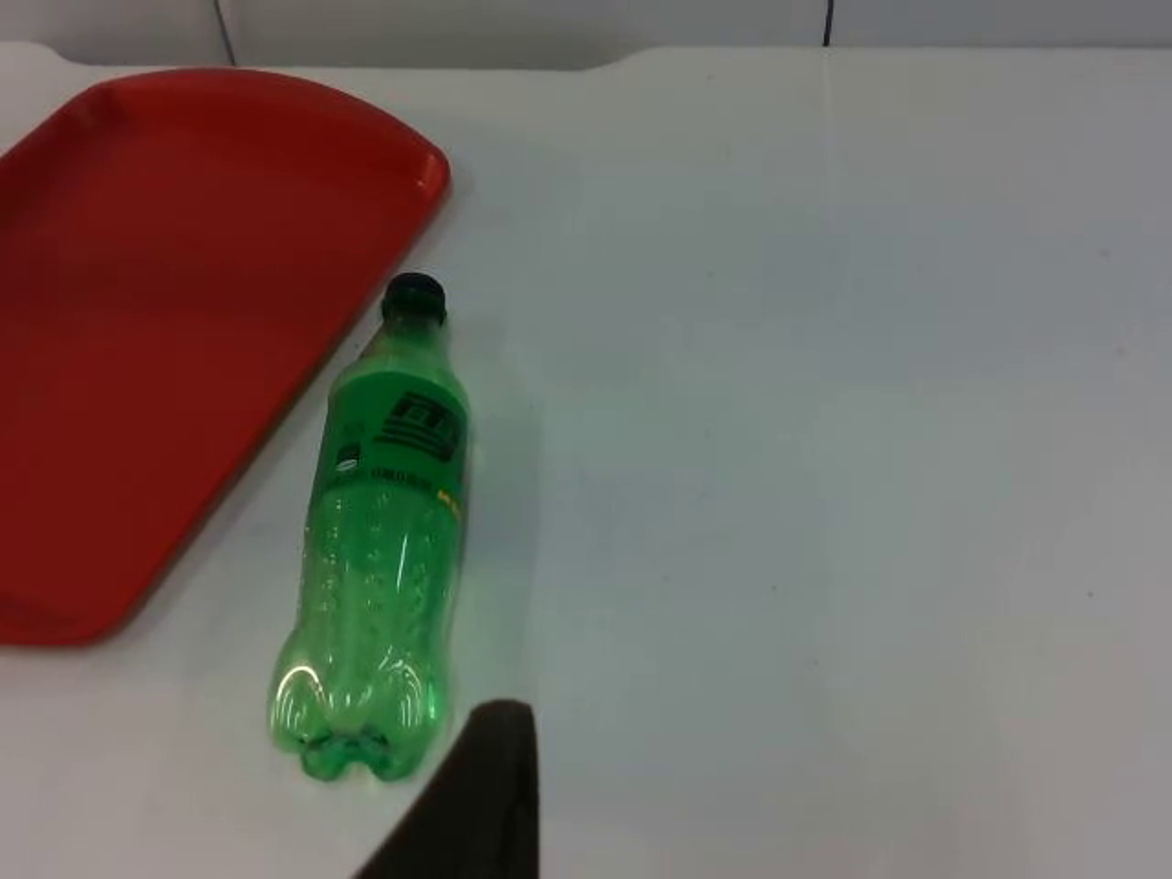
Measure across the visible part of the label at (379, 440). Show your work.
Actual size ≈ 5.7 cm
Edges: (325, 435), (464, 449)
Size in pixels = √((464 − 325)² + (449 − 435)²) = 140 px
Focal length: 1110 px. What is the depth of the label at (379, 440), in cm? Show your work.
Distance from the camera = focal length × actual size / size in pixels = 1110 × 5.7 / 140 = 45.2 cm
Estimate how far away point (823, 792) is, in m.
0.41
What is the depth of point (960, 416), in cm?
51.8
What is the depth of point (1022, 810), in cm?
39.8
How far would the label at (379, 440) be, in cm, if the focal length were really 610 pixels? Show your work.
Distance from the camera = focal length × actual size / size in pixels = 610 × 5.7 / 140 = 24.8 cm
